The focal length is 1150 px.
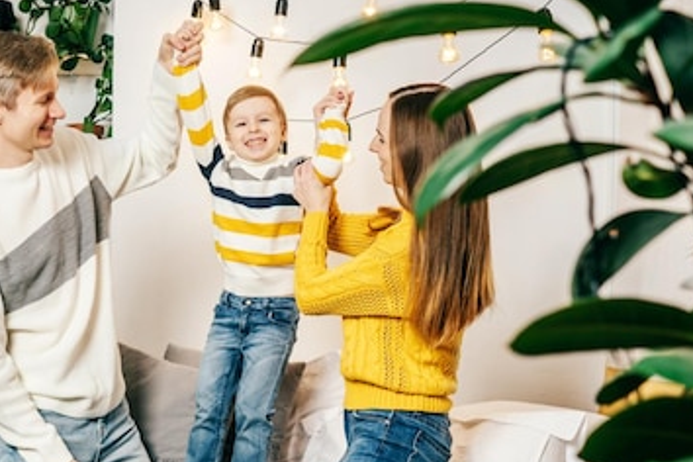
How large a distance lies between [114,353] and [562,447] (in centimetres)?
110

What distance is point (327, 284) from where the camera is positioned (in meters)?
2.43

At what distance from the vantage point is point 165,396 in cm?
308

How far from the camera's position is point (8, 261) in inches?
105

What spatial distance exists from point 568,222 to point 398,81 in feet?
2.39

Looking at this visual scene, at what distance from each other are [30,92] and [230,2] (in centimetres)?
133

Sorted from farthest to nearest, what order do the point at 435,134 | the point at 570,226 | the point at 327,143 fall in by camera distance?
the point at 570,226 → the point at 327,143 → the point at 435,134

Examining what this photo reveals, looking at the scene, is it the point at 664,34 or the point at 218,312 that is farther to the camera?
the point at 218,312

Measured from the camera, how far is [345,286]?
2.40 metres

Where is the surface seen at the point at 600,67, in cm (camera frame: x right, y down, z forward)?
(11, -7, 50)

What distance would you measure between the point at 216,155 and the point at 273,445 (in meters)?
0.81

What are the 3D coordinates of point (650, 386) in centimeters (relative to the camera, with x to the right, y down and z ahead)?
(60, 31, 232)

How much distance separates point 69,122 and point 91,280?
2.28 m

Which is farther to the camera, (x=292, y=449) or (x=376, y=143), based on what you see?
(x=292, y=449)

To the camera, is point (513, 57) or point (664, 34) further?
point (513, 57)

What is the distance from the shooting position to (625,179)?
694 millimetres

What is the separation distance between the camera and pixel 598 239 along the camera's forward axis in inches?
26.5

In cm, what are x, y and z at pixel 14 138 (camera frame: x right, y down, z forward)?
(-79, -22, 269)

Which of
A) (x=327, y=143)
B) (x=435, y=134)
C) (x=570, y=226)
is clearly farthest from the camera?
(x=570, y=226)

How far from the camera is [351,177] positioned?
3805mm

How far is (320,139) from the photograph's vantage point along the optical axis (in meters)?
2.85

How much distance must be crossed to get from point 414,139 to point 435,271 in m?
0.27

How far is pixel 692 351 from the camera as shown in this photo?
55cm
